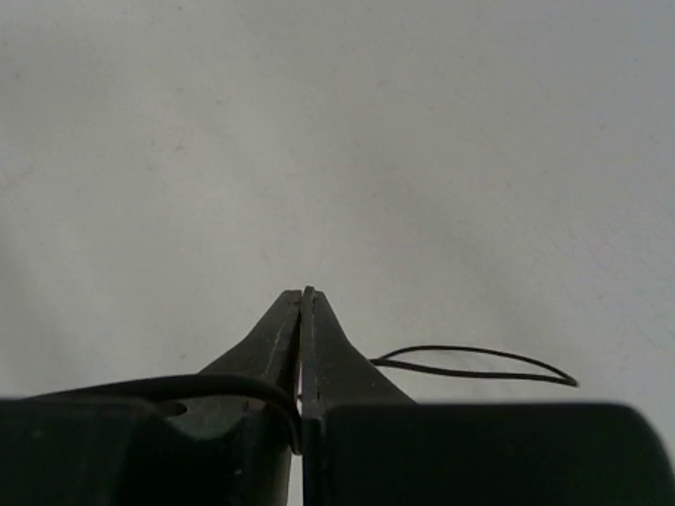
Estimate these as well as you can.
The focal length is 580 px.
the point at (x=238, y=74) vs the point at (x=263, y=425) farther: the point at (x=238, y=74)
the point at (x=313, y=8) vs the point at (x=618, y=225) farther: the point at (x=313, y=8)
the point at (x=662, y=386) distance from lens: 34.0 cm
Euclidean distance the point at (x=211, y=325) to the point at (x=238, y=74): 18.8 cm
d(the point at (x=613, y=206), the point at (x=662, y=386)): 11.6 cm
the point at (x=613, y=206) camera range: 38.1 cm
